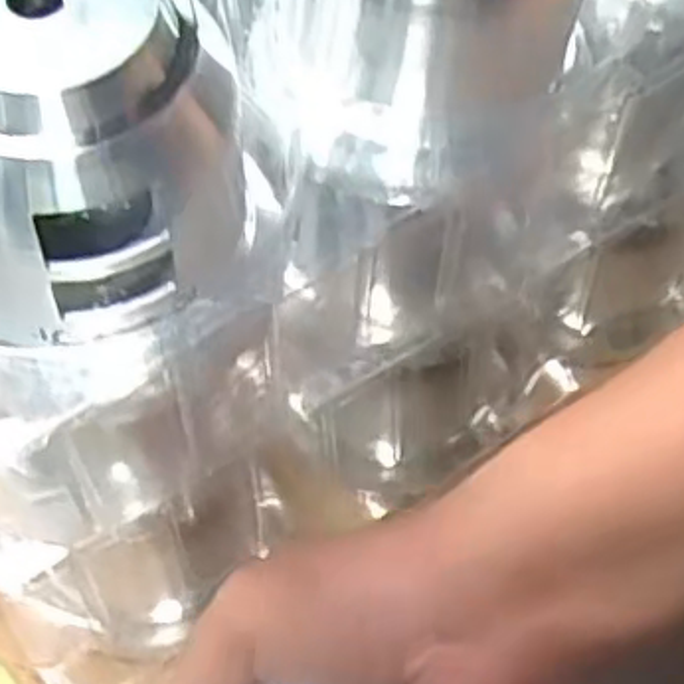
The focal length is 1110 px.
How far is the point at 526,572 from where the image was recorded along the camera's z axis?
259mm

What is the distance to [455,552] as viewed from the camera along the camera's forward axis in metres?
0.26

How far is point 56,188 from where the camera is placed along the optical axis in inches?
8.01

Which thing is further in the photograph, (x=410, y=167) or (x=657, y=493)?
(x=410, y=167)

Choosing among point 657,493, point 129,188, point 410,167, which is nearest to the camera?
point 129,188

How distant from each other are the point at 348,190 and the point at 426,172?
20 mm

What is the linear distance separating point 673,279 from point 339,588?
205mm

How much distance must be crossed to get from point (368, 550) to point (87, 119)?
0.415 feet

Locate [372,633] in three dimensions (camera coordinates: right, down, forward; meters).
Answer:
(0.007, 0.070, 0.265)

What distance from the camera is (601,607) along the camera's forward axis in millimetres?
258

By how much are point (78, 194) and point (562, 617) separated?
5.74 inches

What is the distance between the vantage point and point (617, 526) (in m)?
0.26

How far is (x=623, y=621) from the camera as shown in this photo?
10.20 inches

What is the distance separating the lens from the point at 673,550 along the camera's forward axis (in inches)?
10.07

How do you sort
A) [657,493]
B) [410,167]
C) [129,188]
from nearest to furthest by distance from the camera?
[129,188] < [657,493] < [410,167]

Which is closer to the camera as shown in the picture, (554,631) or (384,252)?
(554,631)

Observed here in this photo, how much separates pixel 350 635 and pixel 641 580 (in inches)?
2.71

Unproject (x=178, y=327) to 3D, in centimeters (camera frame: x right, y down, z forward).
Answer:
(-3.6, -0.3, 24.6)

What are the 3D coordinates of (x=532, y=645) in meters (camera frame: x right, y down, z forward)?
(0.045, 0.071, 0.261)

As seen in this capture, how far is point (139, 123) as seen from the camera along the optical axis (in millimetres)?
204

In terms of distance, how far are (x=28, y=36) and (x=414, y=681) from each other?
0.17 m

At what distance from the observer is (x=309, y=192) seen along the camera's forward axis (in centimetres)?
29.2

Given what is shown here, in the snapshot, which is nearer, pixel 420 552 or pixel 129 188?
pixel 129 188
